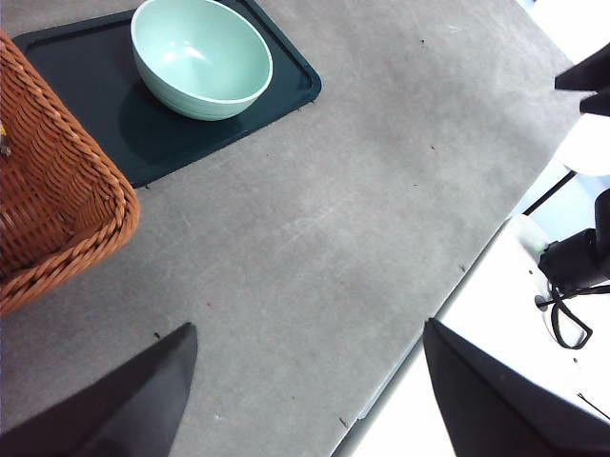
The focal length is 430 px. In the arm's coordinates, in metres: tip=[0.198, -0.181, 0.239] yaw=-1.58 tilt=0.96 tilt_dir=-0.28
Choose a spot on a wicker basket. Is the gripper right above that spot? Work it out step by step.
Wicker basket: pixel (69, 207)
Where the gripper would land: (197, 430)
Gap right in the picture ≈ -0.113 m
Gap up in the picture ≈ 0.134 m
Picture right, in the arm's axes = (cos(yaw), sin(yaw)) = (cos(-1.58), sin(-1.58)) = (-0.009, -1.000)
Picture up, in the arm's axes = (-sin(yaw), cos(yaw)) = (1.000, -0.009)
Move = gap right × picture right + gap up × picture up = -0.113 × (-0.009, -1.000) + 0.134 × (1.000, -0.009) = (0.135, 0.112) m
New position = tip + move = (0.198, -0.181) + (0.135, 0.112) = (0.333, -0.069) m
Distance to move = √(0.135² + 0.112²) = 0.175 m
Lined up (within 0.02 m)? 0.175 ≥ 0.02, so no
